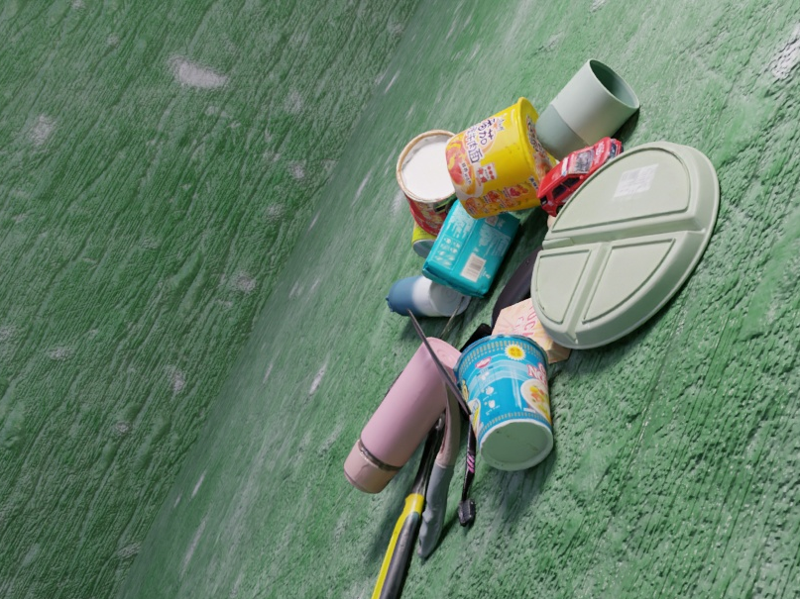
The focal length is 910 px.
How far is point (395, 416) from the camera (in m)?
1.040
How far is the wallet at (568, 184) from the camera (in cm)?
106.1
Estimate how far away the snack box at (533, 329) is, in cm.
99.9
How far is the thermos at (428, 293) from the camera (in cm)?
135.2
